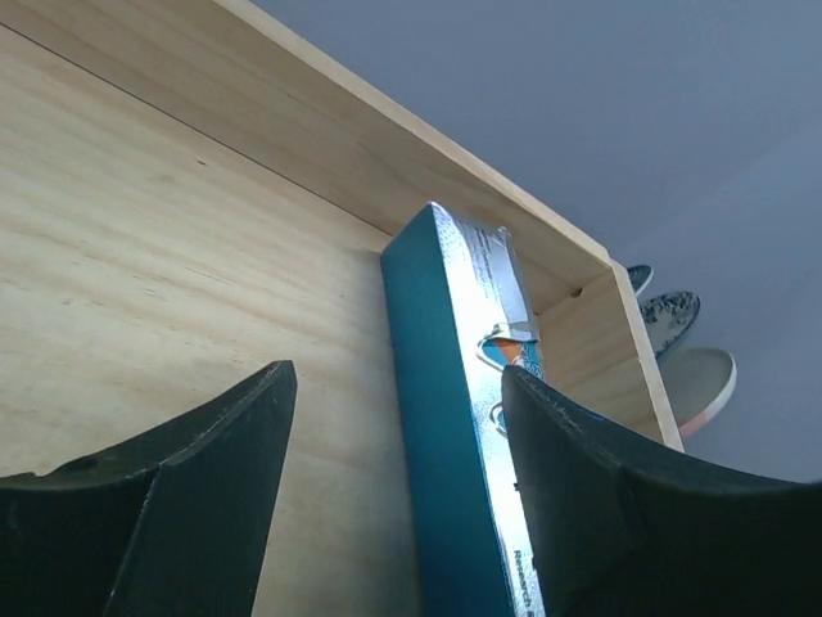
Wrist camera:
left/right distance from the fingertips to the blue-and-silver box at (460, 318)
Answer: Right: 0.022 m.
